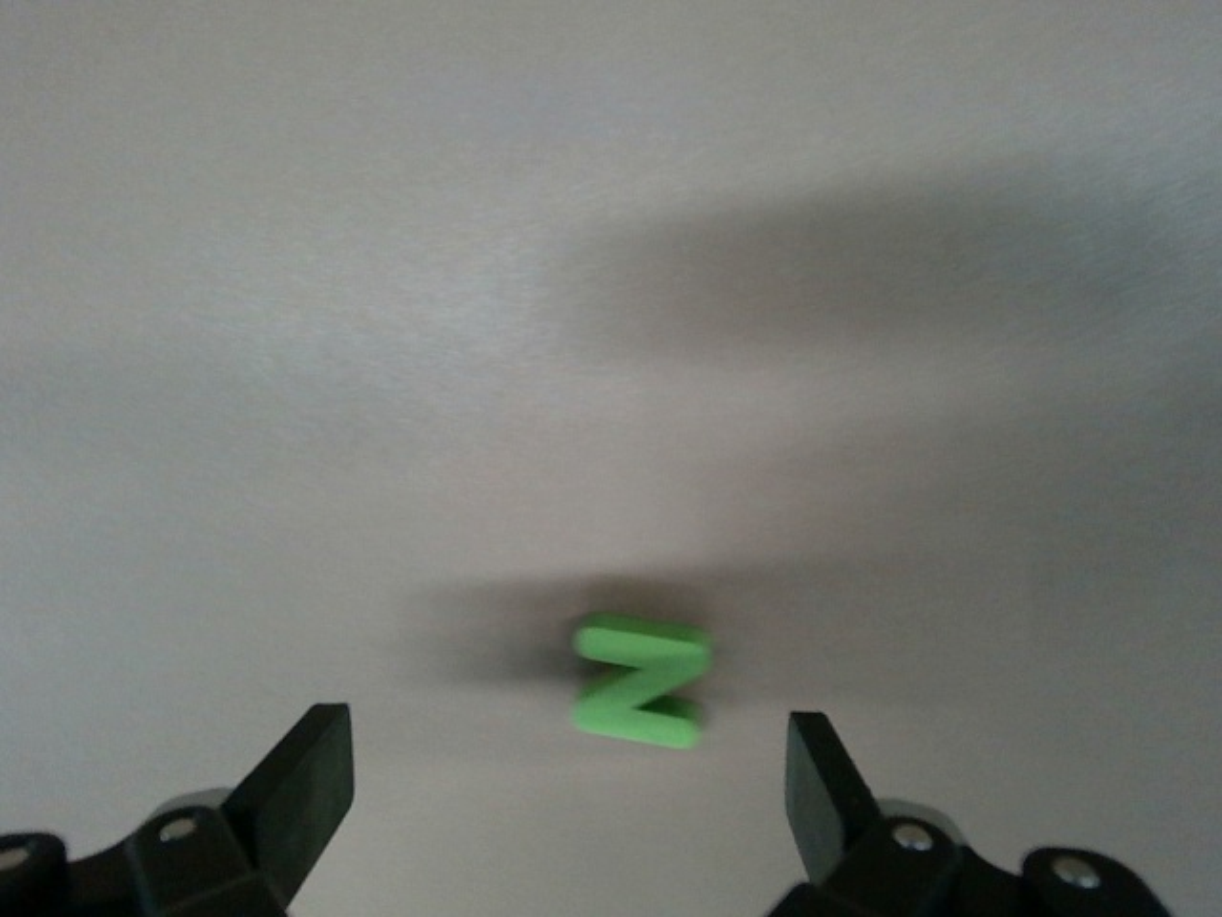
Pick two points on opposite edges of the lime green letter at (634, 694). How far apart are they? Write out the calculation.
Actual span: about 3.1 cm
Edge pixels: (628, 739), (646, 620)
Apparent span = sqrt((646 - 628)^2 + (739 - 620)^2) = 120 px
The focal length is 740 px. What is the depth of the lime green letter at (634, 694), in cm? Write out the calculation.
Depth = focal length * actual span / apparent span = 740 * 3.1 / 120 = 19.1 cm
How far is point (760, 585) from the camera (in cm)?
18.0
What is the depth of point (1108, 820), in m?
0.18
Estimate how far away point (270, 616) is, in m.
0.20
